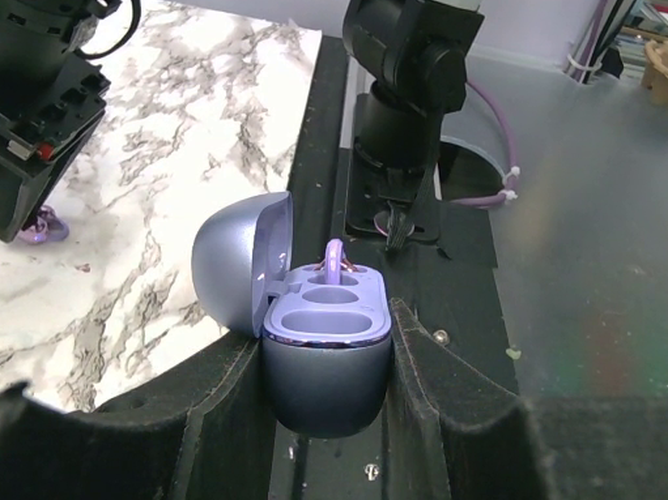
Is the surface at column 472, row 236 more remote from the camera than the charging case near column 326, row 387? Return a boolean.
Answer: True
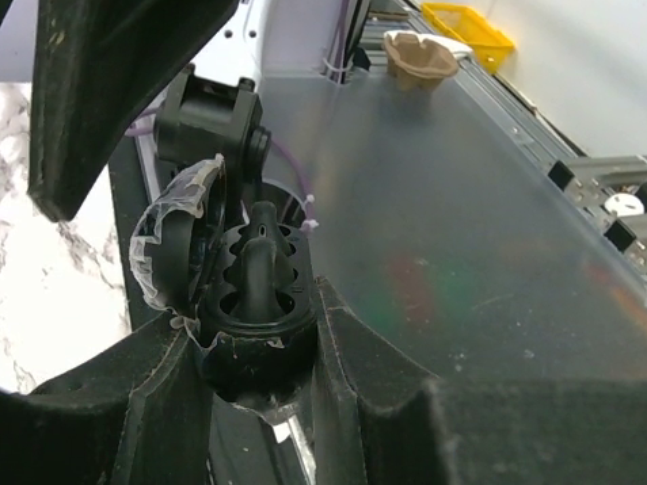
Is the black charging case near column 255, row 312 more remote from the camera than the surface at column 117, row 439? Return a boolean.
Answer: True
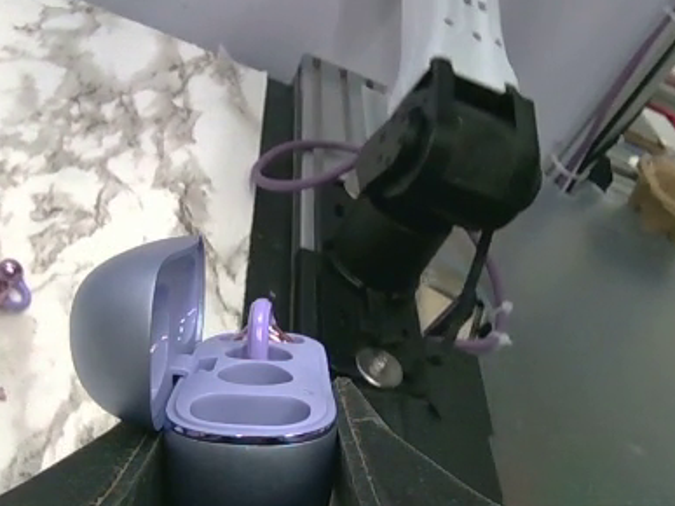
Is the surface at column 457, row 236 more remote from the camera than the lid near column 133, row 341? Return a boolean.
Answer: True
